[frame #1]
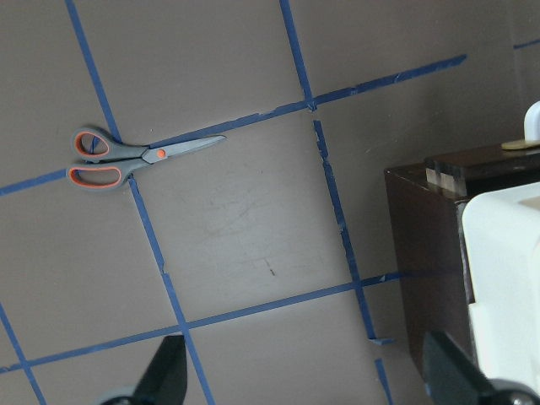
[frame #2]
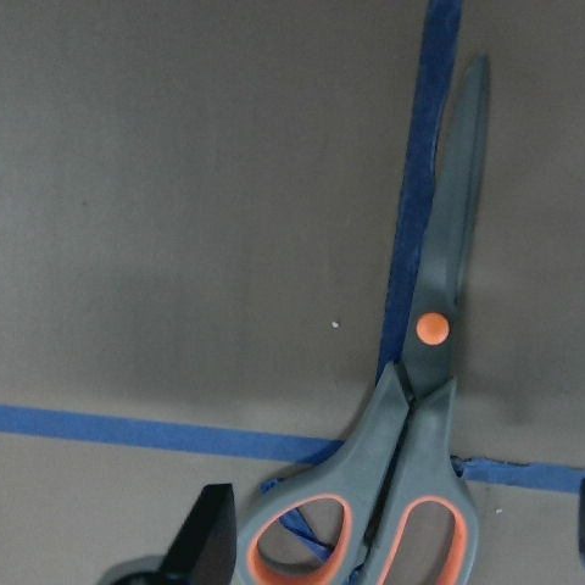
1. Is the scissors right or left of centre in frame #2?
right
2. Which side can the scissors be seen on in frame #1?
left
